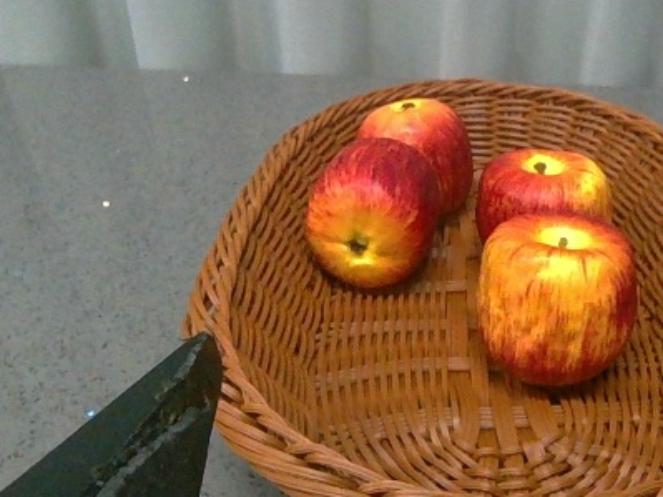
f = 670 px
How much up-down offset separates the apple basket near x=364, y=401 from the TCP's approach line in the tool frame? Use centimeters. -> down: 14.0 centimetres
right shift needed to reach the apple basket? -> nope
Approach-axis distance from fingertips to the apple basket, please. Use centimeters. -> 12.1 centimetres
